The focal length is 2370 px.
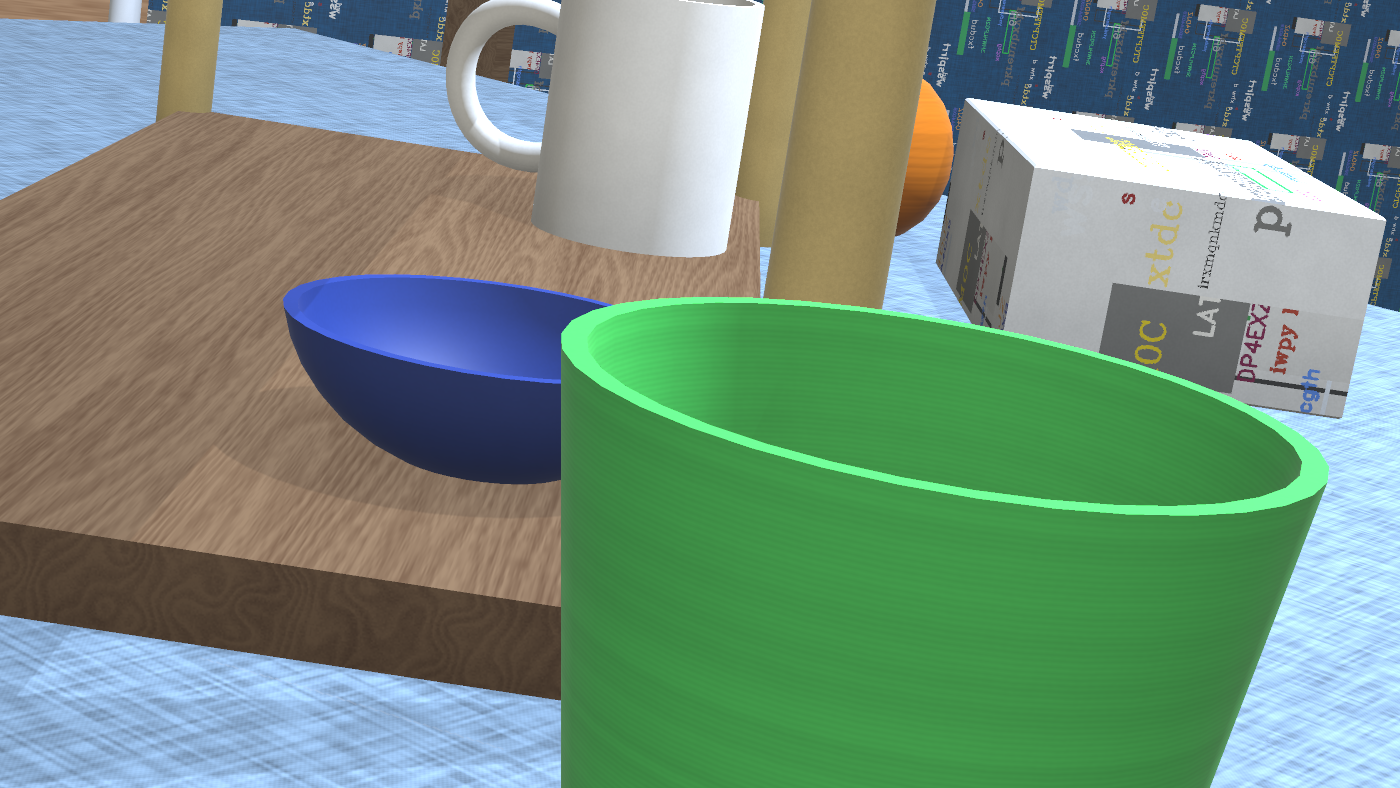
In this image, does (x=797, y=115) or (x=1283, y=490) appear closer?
(x=1283, y=490)

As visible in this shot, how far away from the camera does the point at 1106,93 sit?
15.269ft

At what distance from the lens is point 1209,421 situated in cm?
29.2

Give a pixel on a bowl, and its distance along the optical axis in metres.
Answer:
(439,398), 0.456 metres

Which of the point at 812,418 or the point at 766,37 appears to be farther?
the point at 766,37

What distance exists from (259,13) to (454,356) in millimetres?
3569

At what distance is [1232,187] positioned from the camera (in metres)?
0.76

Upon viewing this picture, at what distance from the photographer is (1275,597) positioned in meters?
0.26

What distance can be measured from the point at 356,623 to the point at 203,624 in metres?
0.03

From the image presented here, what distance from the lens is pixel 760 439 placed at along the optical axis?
0.31m

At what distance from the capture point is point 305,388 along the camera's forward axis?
0.53m

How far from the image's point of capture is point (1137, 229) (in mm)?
741

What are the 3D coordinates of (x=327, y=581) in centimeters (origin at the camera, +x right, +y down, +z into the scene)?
(-6.5, 3.3, 41.6)

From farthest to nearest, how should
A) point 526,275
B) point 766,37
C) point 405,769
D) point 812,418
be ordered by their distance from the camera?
point 766,37 > point 526,275 > point 405,769 > point 812,418

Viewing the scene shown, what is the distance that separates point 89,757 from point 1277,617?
28.1 centimetres

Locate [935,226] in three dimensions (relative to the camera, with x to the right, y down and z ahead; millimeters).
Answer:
(101, -72, 1017)

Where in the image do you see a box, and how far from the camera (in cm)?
(1160, 252), 74.2 cm

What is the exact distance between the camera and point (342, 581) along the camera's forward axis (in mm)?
416

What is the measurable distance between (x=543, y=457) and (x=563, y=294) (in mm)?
76
